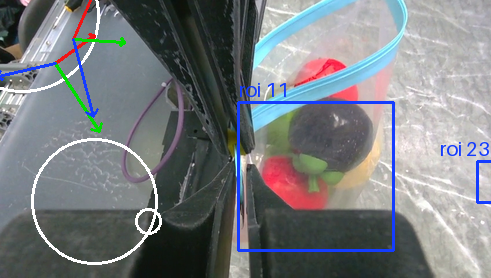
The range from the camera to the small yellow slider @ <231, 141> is 13 centimetres.
